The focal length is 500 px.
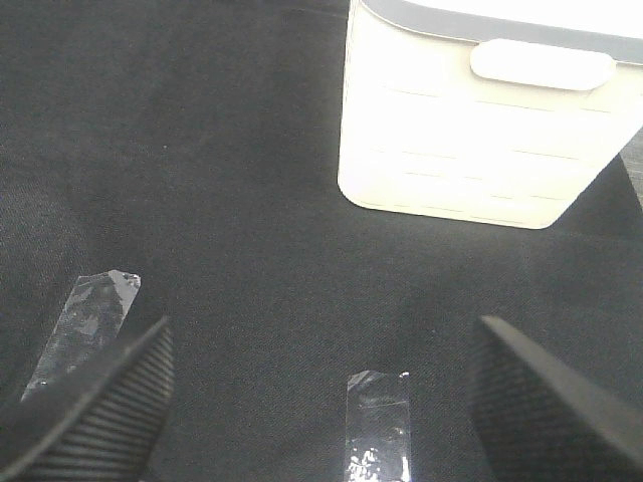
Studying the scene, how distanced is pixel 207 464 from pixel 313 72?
42.4cm

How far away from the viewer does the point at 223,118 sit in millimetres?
519

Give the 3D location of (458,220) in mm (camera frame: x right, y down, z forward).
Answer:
(128, -3, 468)

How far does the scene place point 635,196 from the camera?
20.08 inches

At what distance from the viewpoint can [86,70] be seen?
21.36 inches

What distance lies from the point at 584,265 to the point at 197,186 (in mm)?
355

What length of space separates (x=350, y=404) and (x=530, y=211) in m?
0.238

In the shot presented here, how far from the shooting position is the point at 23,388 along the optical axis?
33.5 centimetres

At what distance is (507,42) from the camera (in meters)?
0.310

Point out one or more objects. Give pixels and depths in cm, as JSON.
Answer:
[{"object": "white bin", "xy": [472, 140], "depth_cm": 38.4}]

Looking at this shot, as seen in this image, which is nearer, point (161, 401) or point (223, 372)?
point (161, 401)

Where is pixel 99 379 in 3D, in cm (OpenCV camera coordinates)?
(-3.8, 2.7, 8.7)

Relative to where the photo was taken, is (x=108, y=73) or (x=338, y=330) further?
(x=108, y=73)

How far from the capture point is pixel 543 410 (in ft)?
0.290

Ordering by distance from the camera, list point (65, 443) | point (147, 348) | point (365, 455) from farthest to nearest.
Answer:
point (365, 455) > point (147, 348) > point (65, 443)

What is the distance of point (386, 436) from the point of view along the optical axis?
34.2cm

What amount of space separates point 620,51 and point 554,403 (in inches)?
11.67

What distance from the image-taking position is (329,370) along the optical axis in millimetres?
367
